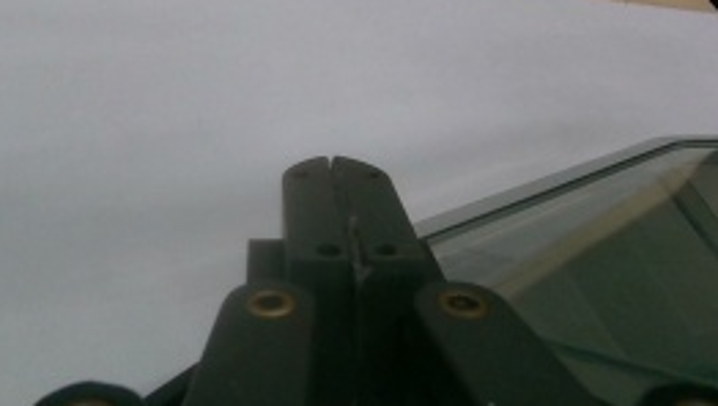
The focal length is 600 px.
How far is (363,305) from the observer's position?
0.262ft

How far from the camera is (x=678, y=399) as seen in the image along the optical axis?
6.3cm

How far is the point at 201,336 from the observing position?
164 millimetres

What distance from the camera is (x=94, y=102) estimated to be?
0.18 meters

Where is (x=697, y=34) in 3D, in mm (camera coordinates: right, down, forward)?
(239, -121, 456)

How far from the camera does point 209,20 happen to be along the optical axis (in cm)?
22.5

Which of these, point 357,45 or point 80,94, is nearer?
point 80,94

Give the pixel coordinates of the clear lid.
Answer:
[653, 256]

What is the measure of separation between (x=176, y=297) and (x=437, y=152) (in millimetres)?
131

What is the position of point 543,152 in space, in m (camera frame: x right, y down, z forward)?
(0.085, -0.024, 0.292)

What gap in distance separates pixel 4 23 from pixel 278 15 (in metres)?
0.11

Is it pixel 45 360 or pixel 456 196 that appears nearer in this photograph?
pixel 45 360

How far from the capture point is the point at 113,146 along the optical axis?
0.18 meters

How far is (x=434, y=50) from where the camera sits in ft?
0.95

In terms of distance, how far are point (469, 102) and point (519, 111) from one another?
3.1 centimetres

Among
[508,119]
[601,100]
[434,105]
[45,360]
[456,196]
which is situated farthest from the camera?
[601,100]

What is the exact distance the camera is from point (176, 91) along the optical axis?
0.20 metres
